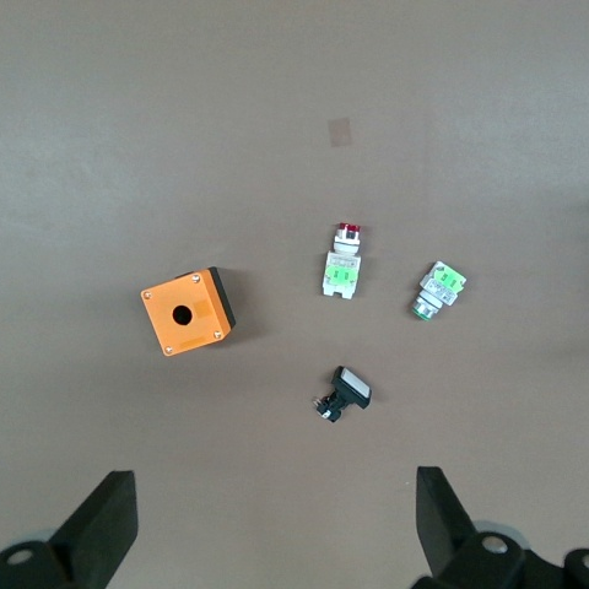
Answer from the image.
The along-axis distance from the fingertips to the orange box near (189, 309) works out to 360 mm.
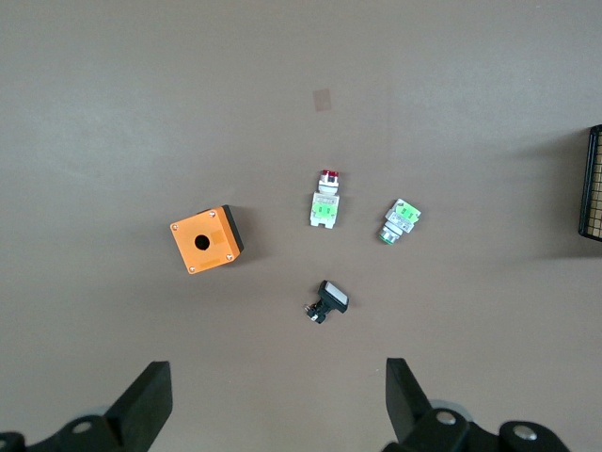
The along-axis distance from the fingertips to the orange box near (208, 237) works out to 346 mm.
